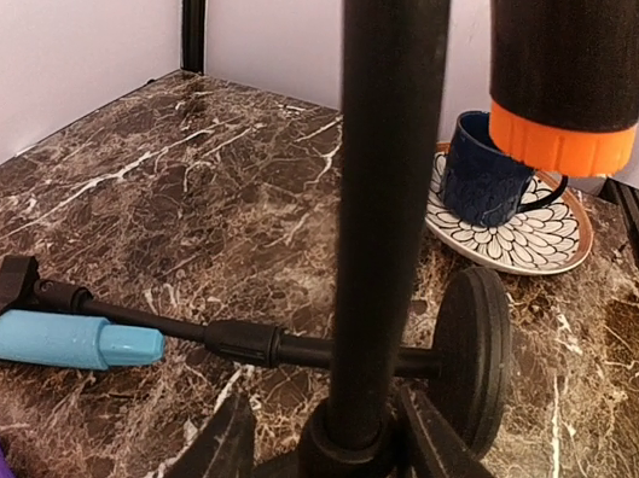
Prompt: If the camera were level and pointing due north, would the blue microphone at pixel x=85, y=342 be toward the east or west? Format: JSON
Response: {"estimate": "west"}

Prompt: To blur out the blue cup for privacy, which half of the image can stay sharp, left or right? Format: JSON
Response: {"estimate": "left"}

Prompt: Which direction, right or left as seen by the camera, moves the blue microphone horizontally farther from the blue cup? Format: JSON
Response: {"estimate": "left"}

